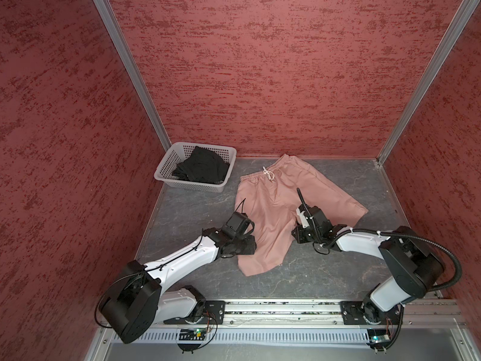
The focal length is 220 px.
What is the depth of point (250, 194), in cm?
106.0
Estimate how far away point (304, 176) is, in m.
1.147
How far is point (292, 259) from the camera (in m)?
0.877
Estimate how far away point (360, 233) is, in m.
0.592
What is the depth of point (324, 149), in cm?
122.0
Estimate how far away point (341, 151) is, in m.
1.238
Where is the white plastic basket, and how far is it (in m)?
(165, 170), 1.081 m
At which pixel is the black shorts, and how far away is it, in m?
(196, 167), 1.080 m
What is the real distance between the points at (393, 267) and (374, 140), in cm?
85.4
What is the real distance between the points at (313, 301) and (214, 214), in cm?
54.5
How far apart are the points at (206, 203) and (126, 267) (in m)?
0.612
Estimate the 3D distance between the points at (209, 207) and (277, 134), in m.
0.501
